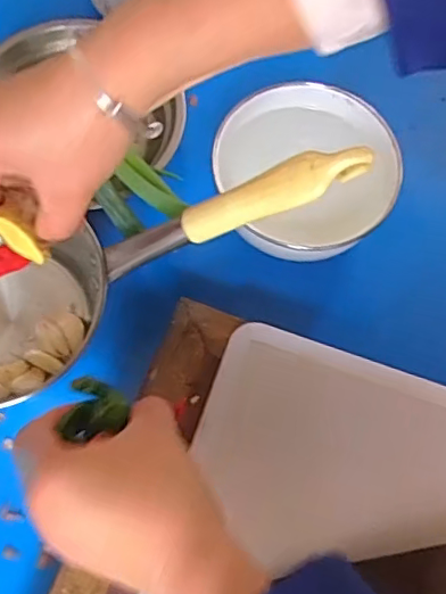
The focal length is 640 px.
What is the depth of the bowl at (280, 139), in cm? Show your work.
Opposite edges: (211, 169), (403, 169)
Physical size: about 15.4 cm
Size in pixels = 403 - 211 = 192 px
Depth = focal length * physical size / size in pixels = 640 * 15.4 / 192 = 51.3 cm
